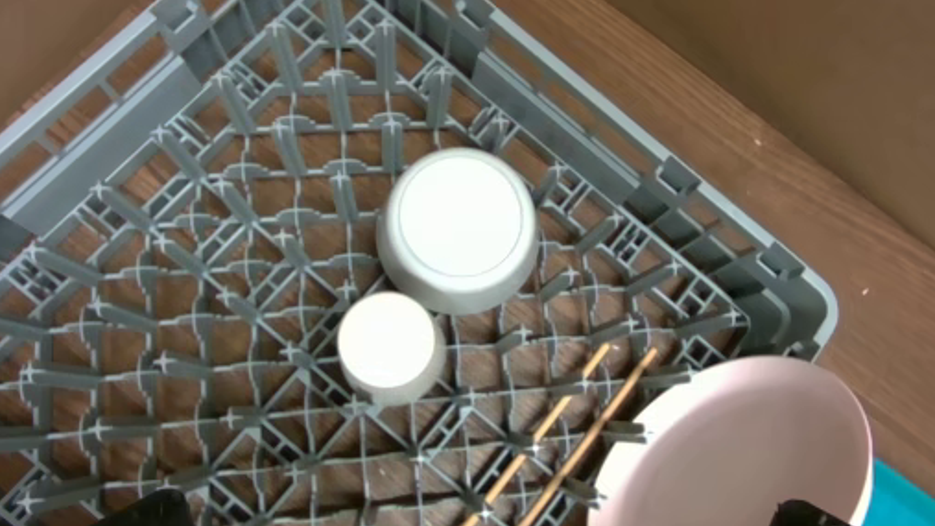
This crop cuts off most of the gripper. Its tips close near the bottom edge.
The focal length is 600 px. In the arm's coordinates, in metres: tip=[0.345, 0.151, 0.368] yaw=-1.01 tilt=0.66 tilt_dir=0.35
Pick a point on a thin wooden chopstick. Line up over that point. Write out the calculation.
Thin wooden chopstick: at (651, 355)
Where the gripper would land: (400, 446)
Offset right in the picture ≈ 0.197 m
Offset up in the picture ≈ 0.072 m
Picture right, in the arm's axes = (cos(yaw), sin(yaw)) = (cos(-1.01), sin(-1.01)) = (0.532, -0.847)
Picture up, in the arm's axes = (-sin(yaw), cos(yaw)) = (0.847, 0.532)
Move = offset right × picture right + offset up × picture up = 0.197 × (0.532, -0.847) + 0.072 × (0.847, 0.532) = (0.166, -0.129) m
Target = tip + move = (0.345, 0.151) + (0.166, -0.129) = (0.511, 0.022) m
Length of the move = √(0.166² + (-0.129)²) = 0.210 m
Lined up to begin with (within 0.02 m)? 0.210 ≥ 0.02, so no
